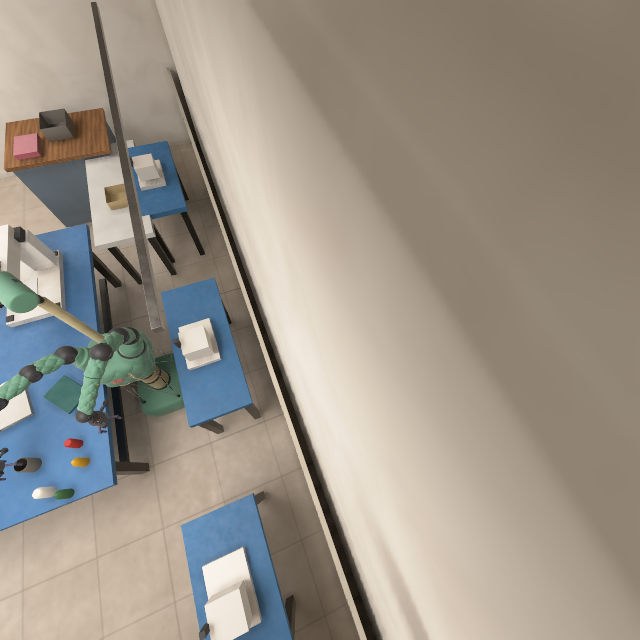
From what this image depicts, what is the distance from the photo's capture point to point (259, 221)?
0.935 metres

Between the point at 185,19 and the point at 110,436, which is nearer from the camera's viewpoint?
the point at 185,19

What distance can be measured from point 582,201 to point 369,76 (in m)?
0.158

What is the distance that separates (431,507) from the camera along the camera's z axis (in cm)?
33.6

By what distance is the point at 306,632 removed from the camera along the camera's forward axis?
2244 mm

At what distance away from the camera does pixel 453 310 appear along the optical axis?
0.191m

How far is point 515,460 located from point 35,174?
4512 millimetres

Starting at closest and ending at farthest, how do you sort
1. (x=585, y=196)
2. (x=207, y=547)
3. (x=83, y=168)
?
(x=585, y=196)
(x=207, y=547)
(x=83, y=168)

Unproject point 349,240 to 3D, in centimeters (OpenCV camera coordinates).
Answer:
(3.0, -8.2, 31.4)

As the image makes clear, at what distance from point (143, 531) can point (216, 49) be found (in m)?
3.139

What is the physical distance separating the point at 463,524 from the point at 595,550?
14.6cm

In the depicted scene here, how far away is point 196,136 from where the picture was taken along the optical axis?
4.504m

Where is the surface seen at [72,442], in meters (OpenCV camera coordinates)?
(-1.567, 0.776, 1.934)

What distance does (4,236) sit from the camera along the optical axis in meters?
2.175

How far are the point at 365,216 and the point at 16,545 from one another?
3.683m

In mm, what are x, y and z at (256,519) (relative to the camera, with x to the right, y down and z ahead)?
(-394, 1238, 1896)

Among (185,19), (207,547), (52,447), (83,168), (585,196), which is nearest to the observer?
(585,196)

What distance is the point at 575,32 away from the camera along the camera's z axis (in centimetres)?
9.4

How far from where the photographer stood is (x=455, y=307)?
18.9 centimetres

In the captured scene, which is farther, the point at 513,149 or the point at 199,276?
the point at 199,276

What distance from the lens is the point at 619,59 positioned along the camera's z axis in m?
0.086

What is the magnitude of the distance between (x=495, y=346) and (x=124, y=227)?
339.3 cm

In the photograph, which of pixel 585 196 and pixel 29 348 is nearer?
pixel 585 196
